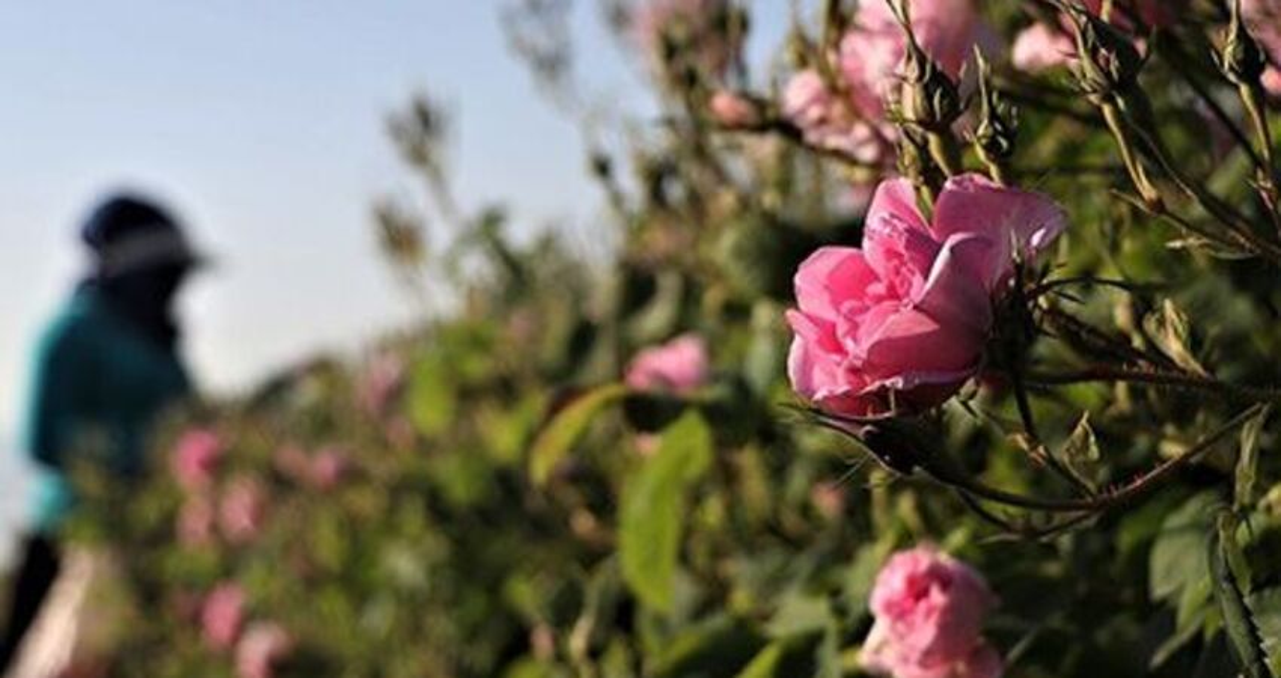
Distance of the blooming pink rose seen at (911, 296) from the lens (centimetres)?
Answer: roughly 75 centimetres
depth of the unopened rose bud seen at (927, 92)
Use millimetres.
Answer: roughly 797 millimetres
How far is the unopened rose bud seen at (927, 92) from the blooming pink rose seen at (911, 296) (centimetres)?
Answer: roughly 7 centimetres
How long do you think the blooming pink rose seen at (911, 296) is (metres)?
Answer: roughly 0.07 metres
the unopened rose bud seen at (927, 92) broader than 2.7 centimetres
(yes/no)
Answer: no
